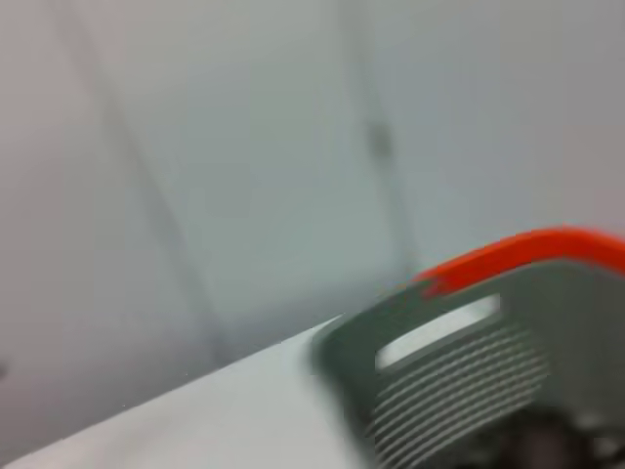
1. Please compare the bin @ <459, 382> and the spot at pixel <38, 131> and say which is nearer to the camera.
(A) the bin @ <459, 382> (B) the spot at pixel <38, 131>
A
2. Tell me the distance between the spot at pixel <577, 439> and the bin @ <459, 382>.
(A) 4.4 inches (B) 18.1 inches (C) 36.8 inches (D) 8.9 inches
A
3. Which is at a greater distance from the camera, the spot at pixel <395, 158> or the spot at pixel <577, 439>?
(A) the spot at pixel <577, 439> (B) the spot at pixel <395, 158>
B
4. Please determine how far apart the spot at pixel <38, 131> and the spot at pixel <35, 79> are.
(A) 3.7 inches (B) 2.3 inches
B
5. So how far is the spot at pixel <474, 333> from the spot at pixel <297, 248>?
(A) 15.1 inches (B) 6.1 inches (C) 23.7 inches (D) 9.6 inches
A
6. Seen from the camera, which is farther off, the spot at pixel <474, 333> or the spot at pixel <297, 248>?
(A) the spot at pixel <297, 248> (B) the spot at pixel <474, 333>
A
